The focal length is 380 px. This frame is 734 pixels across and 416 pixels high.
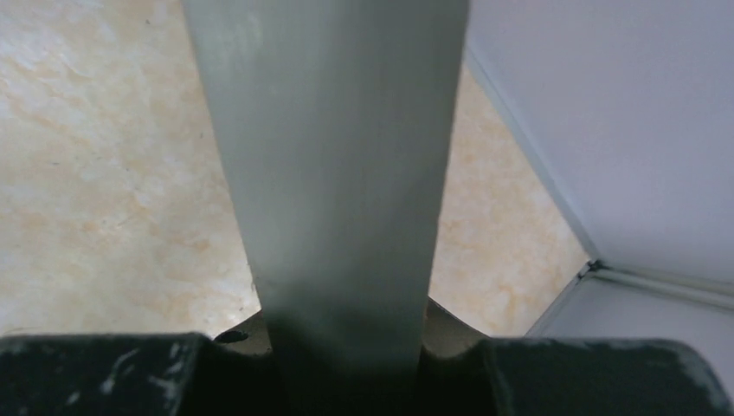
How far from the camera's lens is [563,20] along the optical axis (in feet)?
1.344

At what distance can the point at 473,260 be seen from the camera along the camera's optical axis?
0.551m

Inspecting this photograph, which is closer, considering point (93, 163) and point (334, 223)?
point (334, 223)

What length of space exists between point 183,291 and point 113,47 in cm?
26.9

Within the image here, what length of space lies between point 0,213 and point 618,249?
0.804 m

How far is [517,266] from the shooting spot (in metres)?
0.578

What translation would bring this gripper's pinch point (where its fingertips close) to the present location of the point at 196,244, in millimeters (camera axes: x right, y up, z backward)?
(-188, -18, -269)

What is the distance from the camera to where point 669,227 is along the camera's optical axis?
0.496 metres

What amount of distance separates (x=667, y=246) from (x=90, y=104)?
740mm

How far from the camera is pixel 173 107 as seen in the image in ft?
1.331

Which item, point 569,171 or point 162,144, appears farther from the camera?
point 569,171

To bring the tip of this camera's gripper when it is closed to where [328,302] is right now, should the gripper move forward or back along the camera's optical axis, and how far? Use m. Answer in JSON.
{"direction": "back", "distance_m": 0.089}

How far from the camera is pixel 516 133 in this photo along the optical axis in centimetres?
56.7

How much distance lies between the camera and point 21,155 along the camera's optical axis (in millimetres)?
363

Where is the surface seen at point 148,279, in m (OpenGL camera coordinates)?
(-0.238, -0.075, -0.404)

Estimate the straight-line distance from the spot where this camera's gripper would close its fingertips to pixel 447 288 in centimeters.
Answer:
41.7

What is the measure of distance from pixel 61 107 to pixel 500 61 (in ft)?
1.714

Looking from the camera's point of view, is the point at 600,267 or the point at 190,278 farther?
the point at 600,267

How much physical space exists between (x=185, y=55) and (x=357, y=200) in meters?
0.441

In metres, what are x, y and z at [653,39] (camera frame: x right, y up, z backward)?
(0.276, 0.165, -0.357)

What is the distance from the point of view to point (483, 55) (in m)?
0.528

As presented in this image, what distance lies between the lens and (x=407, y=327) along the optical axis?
6.3 centimetres

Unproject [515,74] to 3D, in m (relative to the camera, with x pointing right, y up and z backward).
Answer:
(0.204, 0.187, -0.512)

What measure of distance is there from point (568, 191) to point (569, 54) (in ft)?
0.776

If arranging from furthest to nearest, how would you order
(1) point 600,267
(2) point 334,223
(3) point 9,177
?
(1) point 600,267 > (3) point 9,177 > (2) point 334,223

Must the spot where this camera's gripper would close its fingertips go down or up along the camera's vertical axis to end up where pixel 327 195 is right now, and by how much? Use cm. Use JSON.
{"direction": "up", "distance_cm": 2.3}

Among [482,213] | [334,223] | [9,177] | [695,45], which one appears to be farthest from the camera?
[482,213]
